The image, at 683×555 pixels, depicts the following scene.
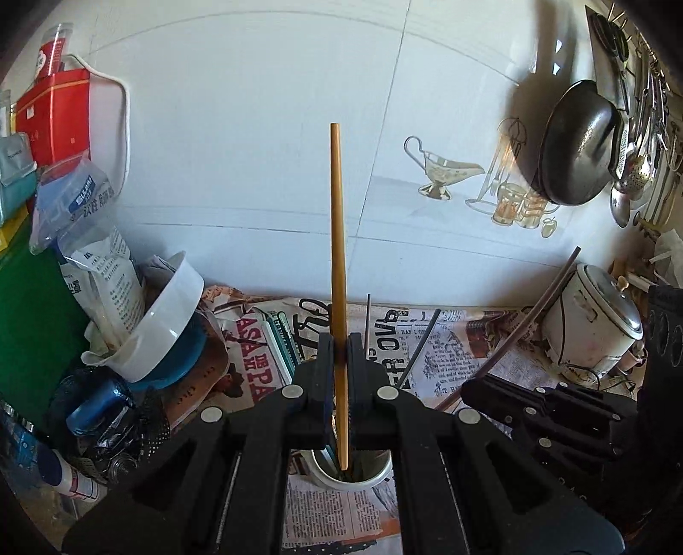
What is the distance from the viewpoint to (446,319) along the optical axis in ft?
1.516

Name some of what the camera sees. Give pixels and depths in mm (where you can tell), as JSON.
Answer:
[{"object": "white bowl", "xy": [167, 325], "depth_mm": 227}, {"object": "orange-tan chopstick", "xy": [337, 222]}, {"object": "red tin", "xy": [56, 115]}, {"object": "white cup", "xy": [342, 478]}, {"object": "rice cooker", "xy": [593, 325]}, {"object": "wok", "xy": [576, 141]}]

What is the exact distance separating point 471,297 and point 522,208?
209mm

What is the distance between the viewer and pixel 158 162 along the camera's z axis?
26.7cm

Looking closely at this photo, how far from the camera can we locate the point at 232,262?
0.383 meters

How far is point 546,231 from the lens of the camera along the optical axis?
15.96 inches

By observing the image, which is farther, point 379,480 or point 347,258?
point 347,258

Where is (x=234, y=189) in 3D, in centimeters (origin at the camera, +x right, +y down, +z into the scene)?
(-14.3, -11.3, 31.3)

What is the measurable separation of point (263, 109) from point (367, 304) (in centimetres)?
33.3

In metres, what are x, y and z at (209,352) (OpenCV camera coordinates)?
(-0.195, 0.114, 0.339)

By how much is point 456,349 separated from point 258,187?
0.449 m

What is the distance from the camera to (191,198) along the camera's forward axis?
31.0 cm

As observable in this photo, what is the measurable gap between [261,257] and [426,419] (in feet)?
1.173

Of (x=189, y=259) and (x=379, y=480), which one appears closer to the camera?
(x=379, y=480)

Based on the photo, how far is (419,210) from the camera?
0.362 metres

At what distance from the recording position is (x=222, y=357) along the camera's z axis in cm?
33.3

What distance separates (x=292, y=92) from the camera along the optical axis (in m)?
0.246

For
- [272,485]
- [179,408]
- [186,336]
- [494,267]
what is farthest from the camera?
[494,267]
